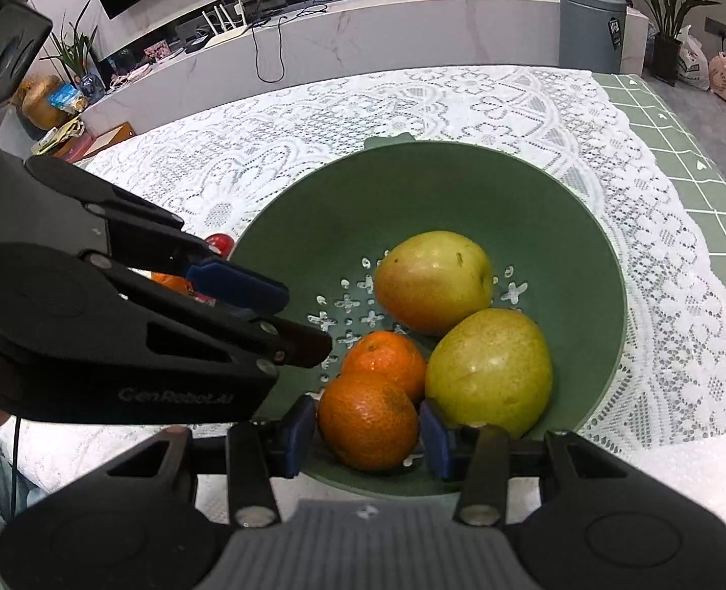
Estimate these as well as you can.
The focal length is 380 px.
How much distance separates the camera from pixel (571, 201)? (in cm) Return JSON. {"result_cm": 17.4}
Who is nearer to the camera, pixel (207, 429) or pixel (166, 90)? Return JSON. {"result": "pixel (207, 429)"}
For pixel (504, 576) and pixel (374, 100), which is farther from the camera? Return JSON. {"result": "pixel (374, 100)"}
